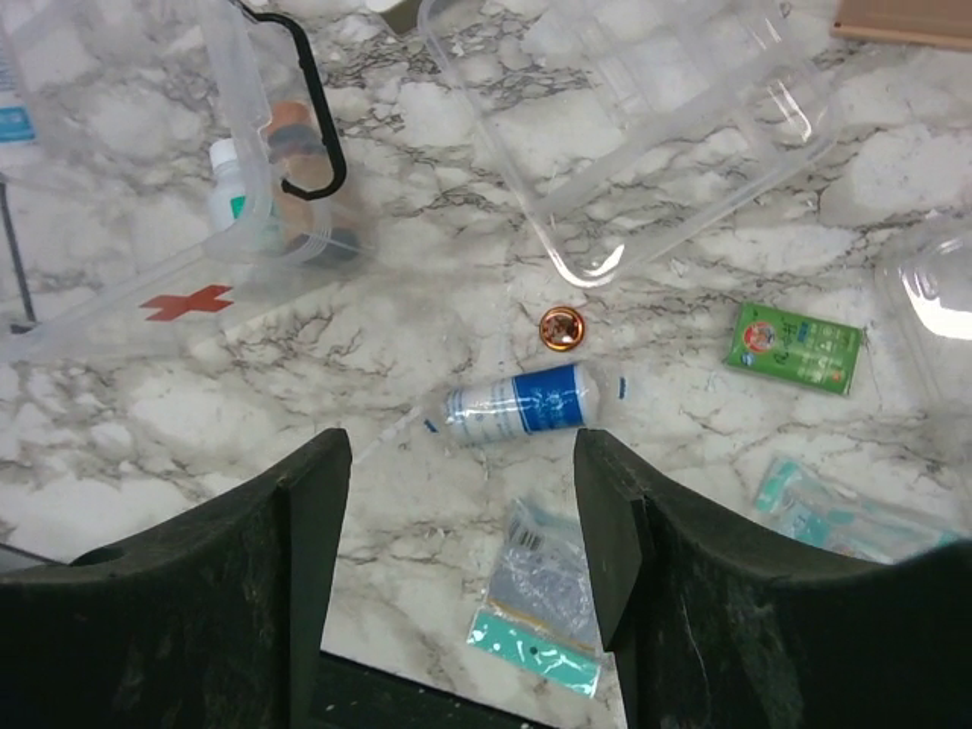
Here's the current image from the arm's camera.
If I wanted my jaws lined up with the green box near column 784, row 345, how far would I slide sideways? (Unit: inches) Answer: Estimate: 6.0 inches to the right.
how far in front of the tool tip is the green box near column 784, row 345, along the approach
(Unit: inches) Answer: Something like 4.4 inches.
